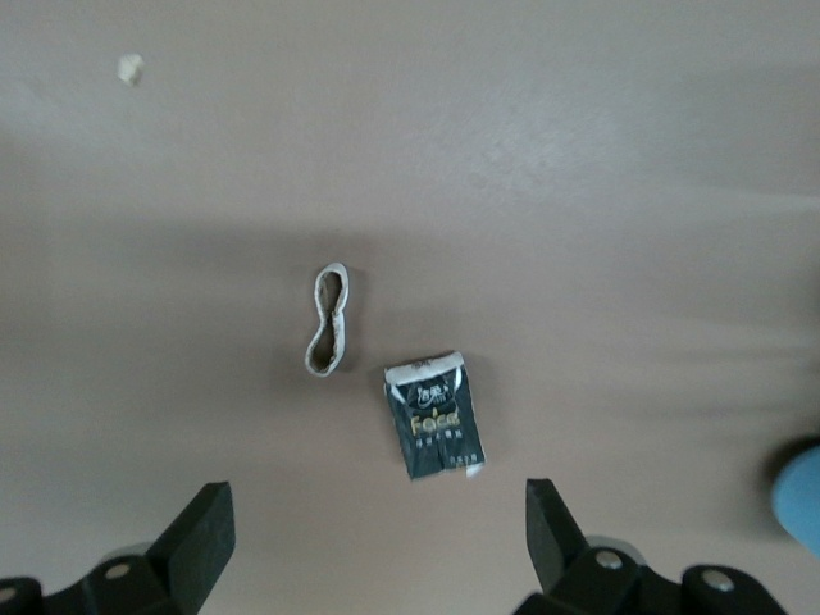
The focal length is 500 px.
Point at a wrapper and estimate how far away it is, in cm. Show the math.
Position in the image: (436, 415)
Opposite edges: (421, 360), (444, 471)
Span in the image = sqrt((444 - 421)^2 + (471 - 360)^2) = 113 px
Real span: about 7.4 cm
Depth = focal length * real span / span in the image = 500 * 7.4 / 113 = 32.7 cm
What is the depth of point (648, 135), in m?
0.30
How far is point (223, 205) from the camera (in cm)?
31.4
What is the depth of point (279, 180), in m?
0.31
